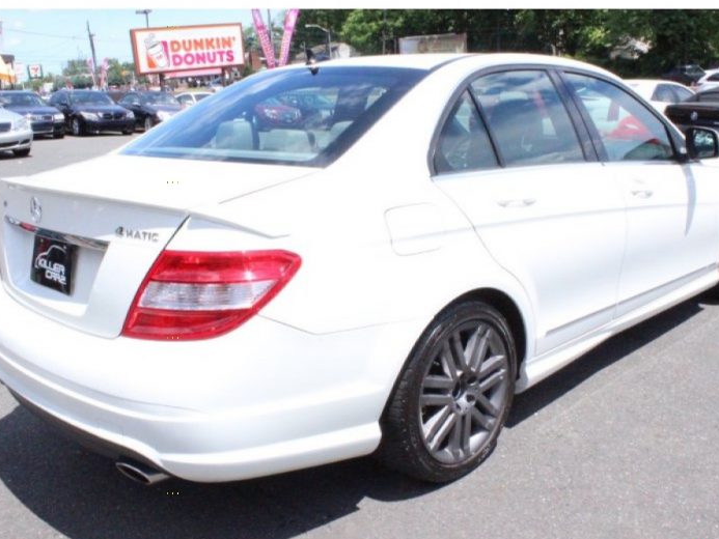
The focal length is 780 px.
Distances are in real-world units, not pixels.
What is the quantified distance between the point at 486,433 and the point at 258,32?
31427mm

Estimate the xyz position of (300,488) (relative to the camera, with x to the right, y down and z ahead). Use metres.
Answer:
(-0.24, 0.90, 3.17)

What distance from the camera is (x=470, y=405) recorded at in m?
3.16

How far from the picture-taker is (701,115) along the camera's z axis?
39.8 feet

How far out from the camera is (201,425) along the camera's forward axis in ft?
7.82

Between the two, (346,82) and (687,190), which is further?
(687,190)

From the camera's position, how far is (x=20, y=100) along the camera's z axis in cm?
2296

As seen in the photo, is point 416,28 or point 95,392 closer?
point 95,392

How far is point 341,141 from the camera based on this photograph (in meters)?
2.90

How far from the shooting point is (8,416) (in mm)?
3809

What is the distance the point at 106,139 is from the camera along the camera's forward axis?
23184 mm

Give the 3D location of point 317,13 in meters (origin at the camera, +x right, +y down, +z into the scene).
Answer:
(-3.99, -24.64, 75.60)

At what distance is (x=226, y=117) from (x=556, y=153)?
5.05 ft

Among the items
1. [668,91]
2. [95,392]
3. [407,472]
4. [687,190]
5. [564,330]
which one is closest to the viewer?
[95,392]

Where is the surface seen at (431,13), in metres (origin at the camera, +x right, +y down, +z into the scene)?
(5.11, -18.21, 55.69)

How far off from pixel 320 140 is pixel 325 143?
0.17ft

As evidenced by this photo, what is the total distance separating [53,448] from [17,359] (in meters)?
0.83

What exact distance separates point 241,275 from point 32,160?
1569 cm

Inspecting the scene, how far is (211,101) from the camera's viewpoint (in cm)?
381

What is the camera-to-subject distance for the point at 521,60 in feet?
12.1

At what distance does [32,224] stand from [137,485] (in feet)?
3.70

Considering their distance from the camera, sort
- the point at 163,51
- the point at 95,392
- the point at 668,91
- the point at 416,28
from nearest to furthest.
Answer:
the point at 95,392 → the point at 668,91 → the point at 163,51 → the point at 416,28

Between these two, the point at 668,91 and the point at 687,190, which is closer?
the point at 687,190
